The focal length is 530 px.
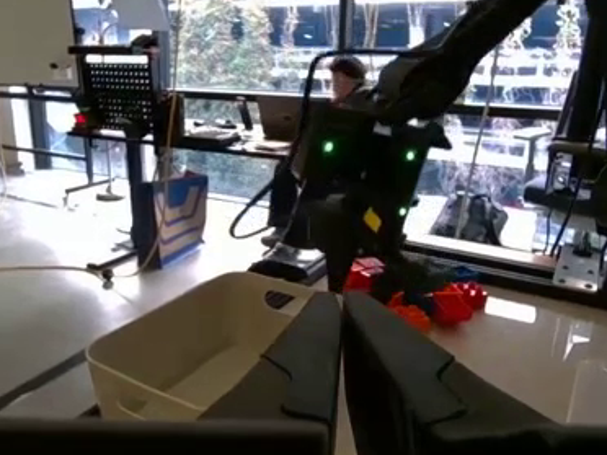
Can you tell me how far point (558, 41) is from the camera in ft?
9.680

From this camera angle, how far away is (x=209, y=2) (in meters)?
3.730

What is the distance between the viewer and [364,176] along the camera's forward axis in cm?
53.1

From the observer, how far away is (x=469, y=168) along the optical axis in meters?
3.349

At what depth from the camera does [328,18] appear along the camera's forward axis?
11.394 ft

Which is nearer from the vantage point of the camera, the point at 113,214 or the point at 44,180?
the point at 113,214

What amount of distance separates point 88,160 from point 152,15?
134.3cm

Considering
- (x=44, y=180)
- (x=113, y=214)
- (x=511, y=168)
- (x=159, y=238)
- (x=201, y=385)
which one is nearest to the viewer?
(x=201, y=385)

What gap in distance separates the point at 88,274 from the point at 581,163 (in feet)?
8.352

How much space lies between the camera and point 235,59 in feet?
12.278

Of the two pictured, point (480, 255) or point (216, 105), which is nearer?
point (480, 255)

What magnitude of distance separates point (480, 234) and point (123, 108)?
89.22 inches

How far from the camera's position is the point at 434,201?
3450 millimetres

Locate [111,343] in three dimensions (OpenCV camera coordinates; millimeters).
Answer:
(-146, 88, 395)

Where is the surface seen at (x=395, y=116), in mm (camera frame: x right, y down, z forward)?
(84, -102, 488)

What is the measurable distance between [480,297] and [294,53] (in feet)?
10.583

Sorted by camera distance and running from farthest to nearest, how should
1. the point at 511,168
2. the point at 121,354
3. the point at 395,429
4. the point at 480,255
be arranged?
1. the point at 511,168
2. the point at 480,255
3. the point at 121,354
4. the point at 395,429

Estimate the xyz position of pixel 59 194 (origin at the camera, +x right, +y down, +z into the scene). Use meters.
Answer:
(-1.982, -0.265, 4.184)

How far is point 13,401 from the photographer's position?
1.769 m

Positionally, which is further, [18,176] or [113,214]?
[18,176]

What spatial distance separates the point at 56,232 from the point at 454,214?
262.7 cm

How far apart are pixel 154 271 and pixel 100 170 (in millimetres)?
1681

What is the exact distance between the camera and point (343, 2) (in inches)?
134.92
